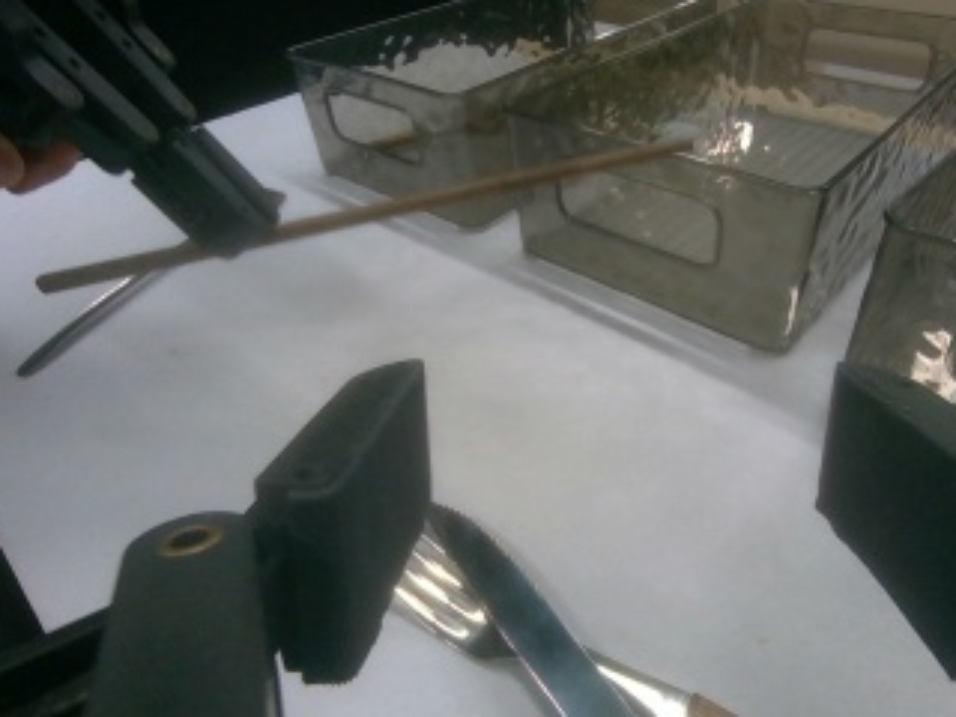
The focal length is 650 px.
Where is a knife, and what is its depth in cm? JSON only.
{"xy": [560, 664], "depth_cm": 16.8}
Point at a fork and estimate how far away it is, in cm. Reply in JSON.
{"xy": [437, 598], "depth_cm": 19.5}
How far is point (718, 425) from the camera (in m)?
0.246
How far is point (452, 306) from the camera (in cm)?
31.1
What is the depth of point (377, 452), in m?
0.073
